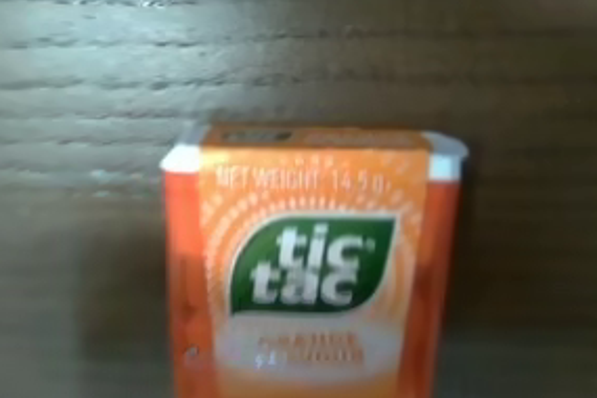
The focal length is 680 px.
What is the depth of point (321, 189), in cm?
8.6
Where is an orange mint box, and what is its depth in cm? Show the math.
Position in the image: (311, 210)
Edges: (169, 331), (435, 336)
Size in the image = √((435 − 169)² + (336 − 331)²) = 266 px
Real size ≈ 3.6 cm
Distance = focal length × real size ÷ size in the image = 680 × 3.6 ÷ 266 = 9.2 cm
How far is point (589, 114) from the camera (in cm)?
9.5
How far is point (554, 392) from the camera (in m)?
0.109
